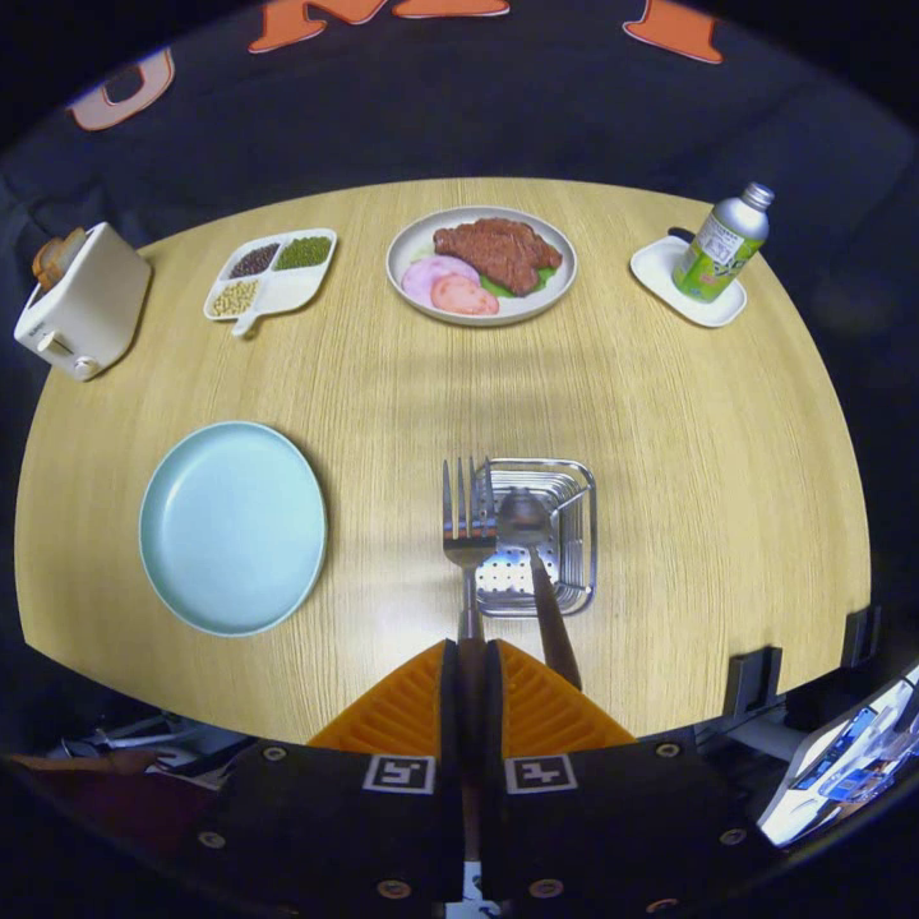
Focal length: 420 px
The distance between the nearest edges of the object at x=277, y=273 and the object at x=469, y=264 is 7 cm.
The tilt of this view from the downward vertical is 17°.
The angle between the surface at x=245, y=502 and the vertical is 87°.
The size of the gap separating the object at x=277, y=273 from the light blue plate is 11 cm.
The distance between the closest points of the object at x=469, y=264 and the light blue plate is 19 cm.
